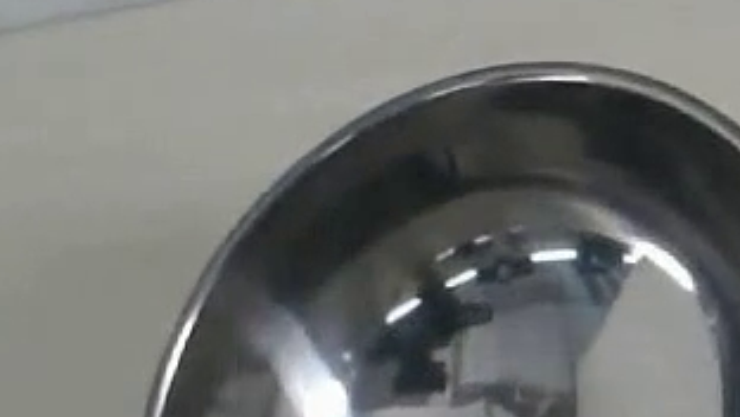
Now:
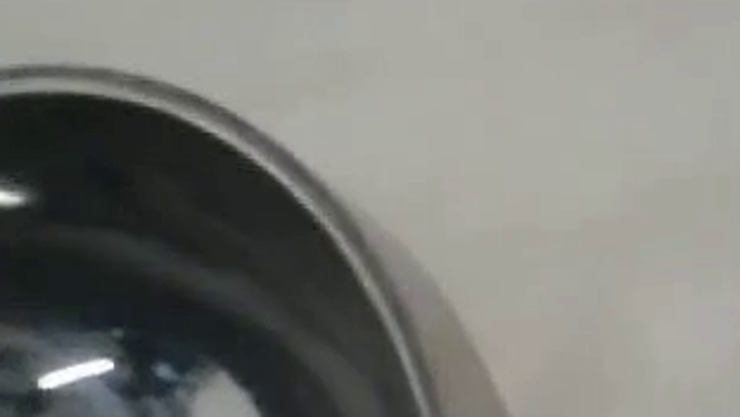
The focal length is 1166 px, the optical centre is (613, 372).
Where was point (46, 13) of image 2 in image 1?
[428, 25]
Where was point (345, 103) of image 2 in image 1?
hidden
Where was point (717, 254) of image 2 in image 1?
out of view
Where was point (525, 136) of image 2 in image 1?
out of view
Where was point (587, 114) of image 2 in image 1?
out of view
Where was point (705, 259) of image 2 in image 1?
out of view
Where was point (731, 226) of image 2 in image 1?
out of view
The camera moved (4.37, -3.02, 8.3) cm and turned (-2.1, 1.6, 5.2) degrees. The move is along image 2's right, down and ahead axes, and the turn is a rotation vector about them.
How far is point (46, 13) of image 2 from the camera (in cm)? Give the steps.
Same point in image 1: (428, 25)
Lens distortion: small
Corrected for the turn = (428, 25) rotated by (2.1, -1.6, -5.2) degrees = (359, -4)
Disparity in x = 359 - 46 = 313 px
Pixels from centre = 359 - 613 = -254 px
Depth = (focal length × move right - pixels from centre × move ahead) / disparity = (1166 × 4.37 - (-254) × 8.3) / 313 = (5095.42 - (-2108.2)) / 313 = 7203.62 / 313 = 23.0 cm
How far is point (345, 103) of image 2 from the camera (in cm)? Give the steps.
Same point in image 1: hidden, so can't triangulate
Depth ≈ 20.2 cm
